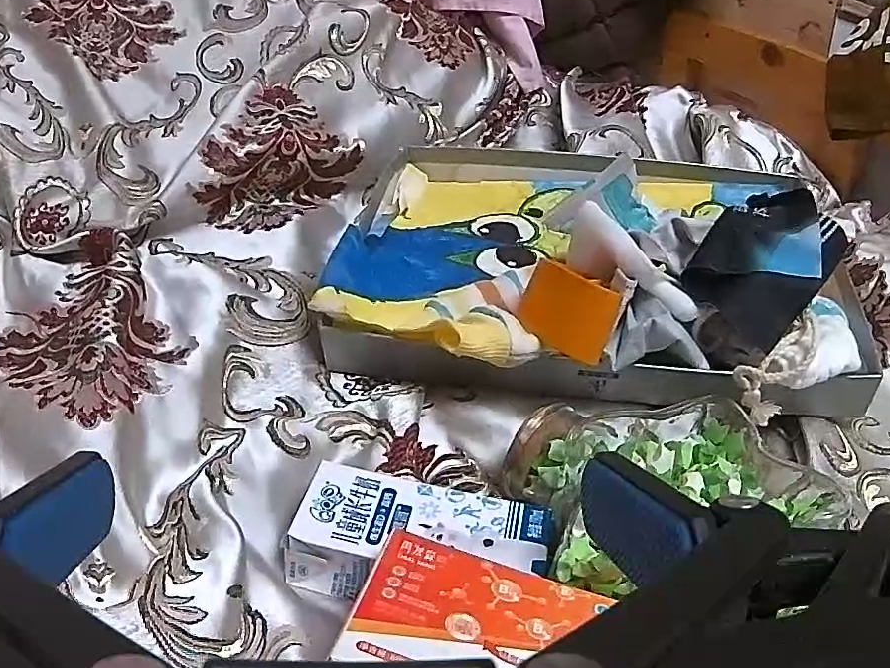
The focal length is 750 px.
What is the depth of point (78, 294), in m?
0.457
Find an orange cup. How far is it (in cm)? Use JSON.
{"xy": [569, 307], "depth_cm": 38.8}
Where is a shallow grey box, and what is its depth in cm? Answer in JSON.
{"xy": [599, 379], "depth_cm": 40.1}
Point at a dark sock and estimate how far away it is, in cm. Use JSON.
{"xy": [753, 252], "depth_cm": 38.0}
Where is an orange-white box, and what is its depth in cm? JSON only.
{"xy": [470, 600], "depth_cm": 24.9}
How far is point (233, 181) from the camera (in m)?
0.594
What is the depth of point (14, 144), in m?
0.523
